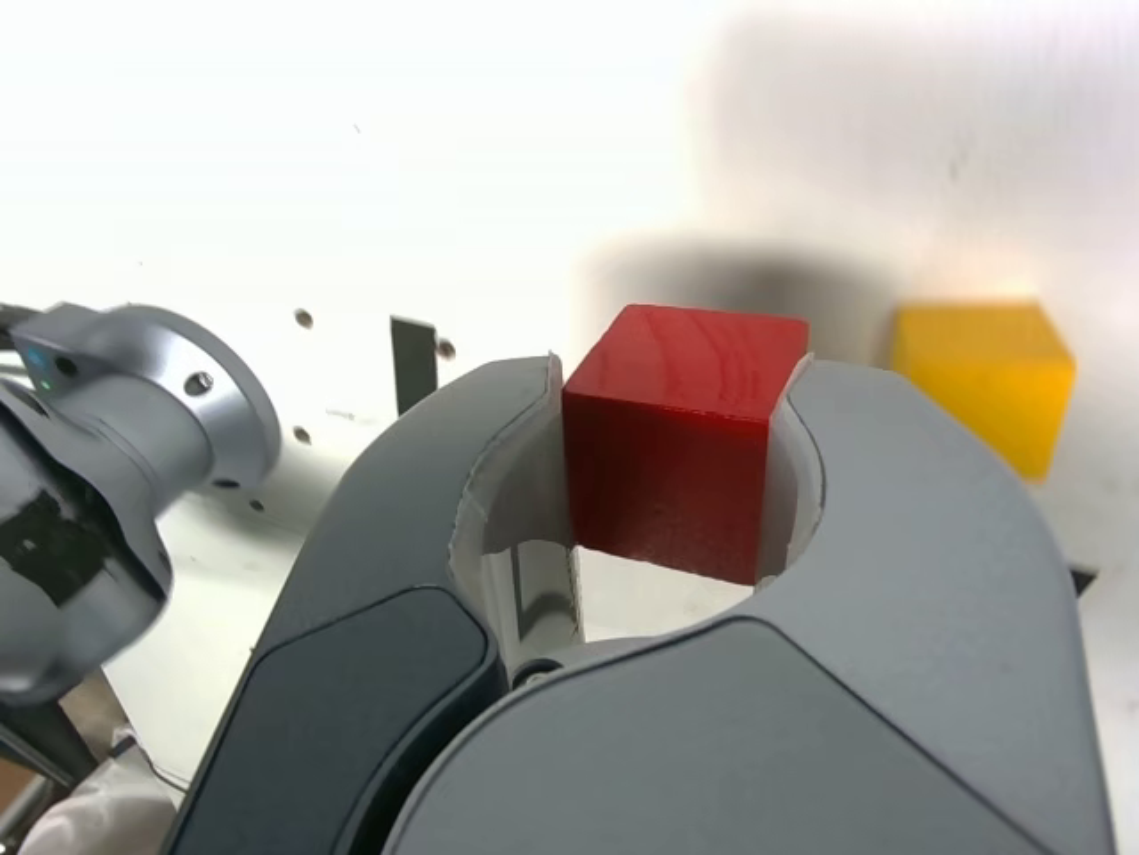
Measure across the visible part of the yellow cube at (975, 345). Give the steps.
Actual span ≈ 5.3 cm
Endpoints: (922, 302), (1063, 417)
Span in the image = sqrt((1063 - 922)^2 + (417 - 302)^2) = 182 px
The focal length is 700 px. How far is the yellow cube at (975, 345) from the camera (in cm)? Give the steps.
Distance from the camera = focal length * actual span / span in the image = 700 * 5.3 / 182 = 20.4 cm
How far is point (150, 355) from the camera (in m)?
0.30
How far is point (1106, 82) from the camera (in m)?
0.18
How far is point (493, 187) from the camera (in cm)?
23.7
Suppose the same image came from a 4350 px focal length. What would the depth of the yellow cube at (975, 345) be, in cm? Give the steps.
Distance from the camera = focal length * actual span / span in the image = 4350 * 5.3 / 182 = 126.7 cm
